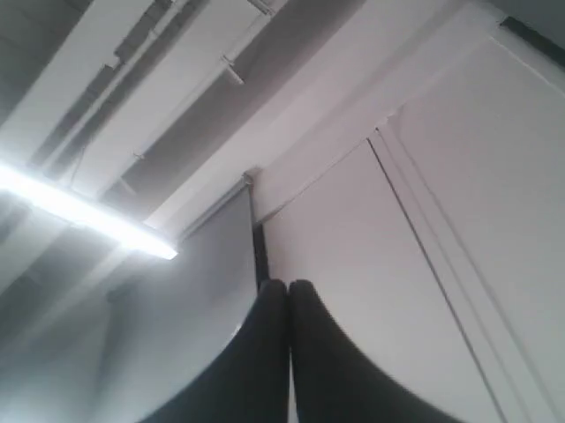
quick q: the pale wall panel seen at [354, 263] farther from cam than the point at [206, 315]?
No.
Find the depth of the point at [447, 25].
1.38 m.
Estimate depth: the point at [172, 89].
1.39 m.
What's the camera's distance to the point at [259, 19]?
1.35 m.
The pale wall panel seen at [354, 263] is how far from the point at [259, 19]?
0.80 m.
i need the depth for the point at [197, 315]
1.42 m.
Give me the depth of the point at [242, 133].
1.49 m.
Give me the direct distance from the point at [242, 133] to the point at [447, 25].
0.74 m.
